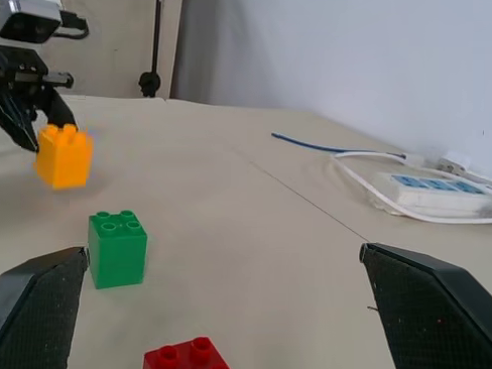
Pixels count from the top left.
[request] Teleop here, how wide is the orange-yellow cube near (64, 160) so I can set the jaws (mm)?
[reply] 42 millimeters
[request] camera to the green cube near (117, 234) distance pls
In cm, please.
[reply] 25.3 centimeters
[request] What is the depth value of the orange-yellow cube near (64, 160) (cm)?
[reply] 31.8 centimeters
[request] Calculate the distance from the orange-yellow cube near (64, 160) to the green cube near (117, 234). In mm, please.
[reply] 105 millimeters
